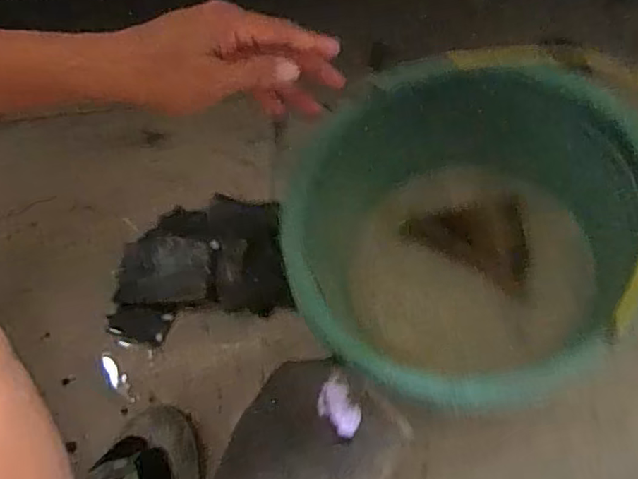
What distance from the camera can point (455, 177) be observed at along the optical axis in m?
0.522

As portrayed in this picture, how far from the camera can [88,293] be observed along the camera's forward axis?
0.671 m

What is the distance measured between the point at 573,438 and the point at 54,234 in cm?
61.9

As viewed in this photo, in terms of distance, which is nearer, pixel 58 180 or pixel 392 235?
pixel 392 235

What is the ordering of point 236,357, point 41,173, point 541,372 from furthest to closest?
point 41,173
point 236,357
point 541,372

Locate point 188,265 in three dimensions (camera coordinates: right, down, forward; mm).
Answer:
(-144, 29, 647)

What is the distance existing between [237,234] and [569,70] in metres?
0.397

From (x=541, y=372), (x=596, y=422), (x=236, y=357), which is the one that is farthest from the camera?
(x=236, y=357)

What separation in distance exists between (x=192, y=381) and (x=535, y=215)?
382 mm

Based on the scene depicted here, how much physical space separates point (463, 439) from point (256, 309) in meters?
0.254

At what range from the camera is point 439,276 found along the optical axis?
52.8 centimetres

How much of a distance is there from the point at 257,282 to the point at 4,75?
13.28 inches

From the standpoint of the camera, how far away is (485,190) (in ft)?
1.679

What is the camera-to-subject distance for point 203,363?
1.963 ft

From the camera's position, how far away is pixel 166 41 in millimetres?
349

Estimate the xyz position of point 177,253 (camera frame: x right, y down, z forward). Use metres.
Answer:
(-0.157, 0.016, 0.654)

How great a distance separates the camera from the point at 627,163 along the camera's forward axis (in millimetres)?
439

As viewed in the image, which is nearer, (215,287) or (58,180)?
(215,287)

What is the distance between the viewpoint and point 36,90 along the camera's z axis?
349mm

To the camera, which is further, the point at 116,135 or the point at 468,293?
the point at 116,135

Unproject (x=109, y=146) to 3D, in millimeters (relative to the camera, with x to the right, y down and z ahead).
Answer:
(-261, -119, 739)

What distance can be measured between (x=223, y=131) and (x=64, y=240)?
227 mm

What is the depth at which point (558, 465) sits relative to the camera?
489mm
